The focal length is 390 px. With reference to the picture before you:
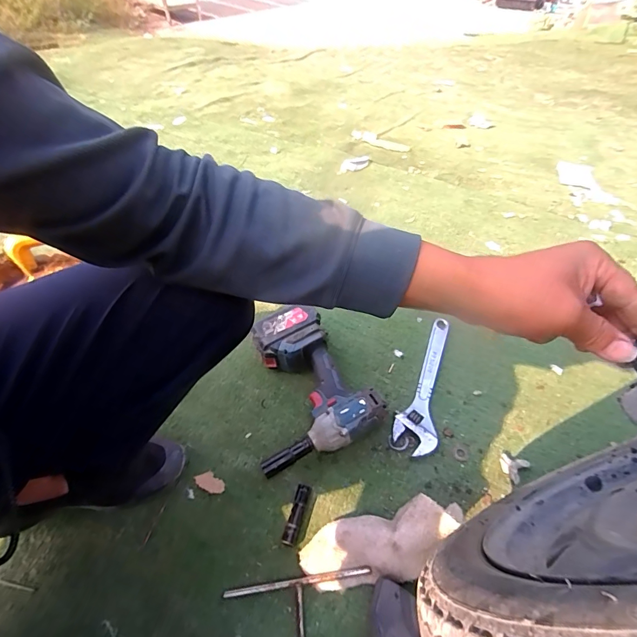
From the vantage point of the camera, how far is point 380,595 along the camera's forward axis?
44.5 cm

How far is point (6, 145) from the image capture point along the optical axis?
0.643ft

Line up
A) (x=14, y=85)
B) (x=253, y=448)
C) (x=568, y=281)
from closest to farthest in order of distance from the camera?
(x=14, y=85), (x=568, y=281), (x=253, y=448)

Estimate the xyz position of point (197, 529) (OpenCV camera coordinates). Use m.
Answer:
(-0.166, 0.289, 0.538)

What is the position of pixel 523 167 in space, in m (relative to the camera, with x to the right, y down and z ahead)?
(0.726, -0.535, 1.391)

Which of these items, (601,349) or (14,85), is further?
(601,349)

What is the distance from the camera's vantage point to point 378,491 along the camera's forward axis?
1.868ft

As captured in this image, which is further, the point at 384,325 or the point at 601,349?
the point at 384,325

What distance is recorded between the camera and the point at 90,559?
1.783ft

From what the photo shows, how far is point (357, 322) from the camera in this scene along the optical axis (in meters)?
0.781

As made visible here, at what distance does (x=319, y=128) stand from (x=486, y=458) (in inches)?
64.00

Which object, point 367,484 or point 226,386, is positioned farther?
point 226,386

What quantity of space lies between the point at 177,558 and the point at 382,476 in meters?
0.299

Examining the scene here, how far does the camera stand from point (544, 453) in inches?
24.05

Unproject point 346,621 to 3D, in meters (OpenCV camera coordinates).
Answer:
(0.034, 0.364, 0.473)

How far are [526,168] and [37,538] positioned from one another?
64.02 inches

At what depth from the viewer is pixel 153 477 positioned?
1.857 ft

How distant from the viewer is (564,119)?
1882 millimetres

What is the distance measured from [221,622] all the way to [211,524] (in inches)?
4.42

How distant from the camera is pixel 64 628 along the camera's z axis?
0.475 m

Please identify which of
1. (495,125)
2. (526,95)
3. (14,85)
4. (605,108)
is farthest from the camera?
(526,95)

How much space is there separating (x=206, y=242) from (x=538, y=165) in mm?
1467

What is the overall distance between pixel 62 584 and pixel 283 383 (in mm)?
406
